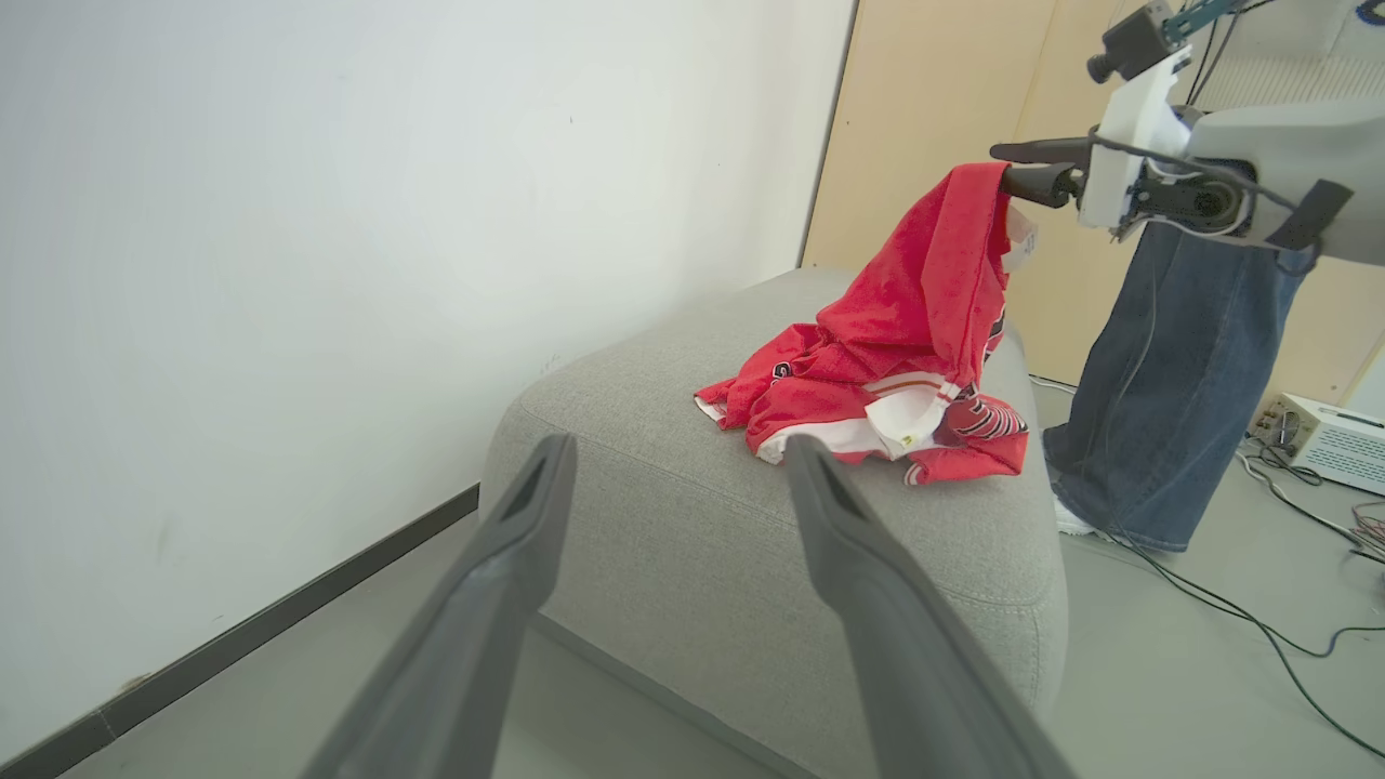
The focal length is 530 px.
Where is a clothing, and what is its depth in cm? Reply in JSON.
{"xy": [1137, 458], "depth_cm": 83.3}
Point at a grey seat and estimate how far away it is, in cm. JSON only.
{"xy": [685, 604], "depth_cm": 44.1}
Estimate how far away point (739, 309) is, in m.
0.779
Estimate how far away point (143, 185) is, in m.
0.401
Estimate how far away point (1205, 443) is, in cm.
74.6
